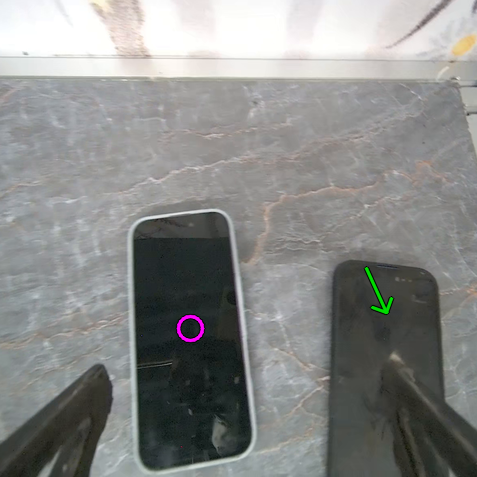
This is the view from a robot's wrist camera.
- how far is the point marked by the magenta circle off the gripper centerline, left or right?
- left: 34 millimeters
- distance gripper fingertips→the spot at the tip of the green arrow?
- 138 millimeters
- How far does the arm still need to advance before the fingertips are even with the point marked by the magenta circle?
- 73 millimeters
